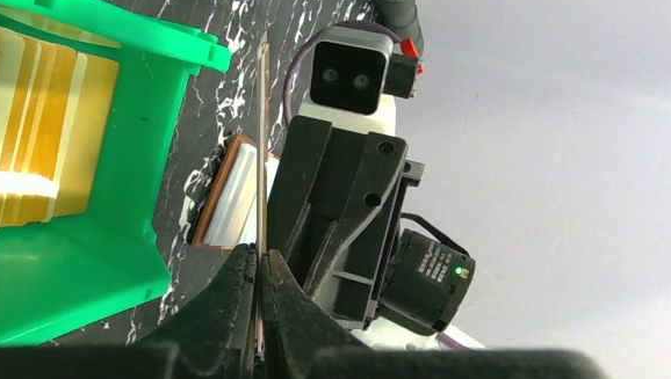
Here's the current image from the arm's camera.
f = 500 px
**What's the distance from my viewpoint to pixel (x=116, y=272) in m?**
0.218 m.

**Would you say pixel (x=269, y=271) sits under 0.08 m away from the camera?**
Nope.

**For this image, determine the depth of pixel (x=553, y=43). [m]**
0.838 m.

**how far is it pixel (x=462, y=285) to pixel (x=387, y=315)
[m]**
0.066 m.

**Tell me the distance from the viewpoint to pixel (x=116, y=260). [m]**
0.232 m.

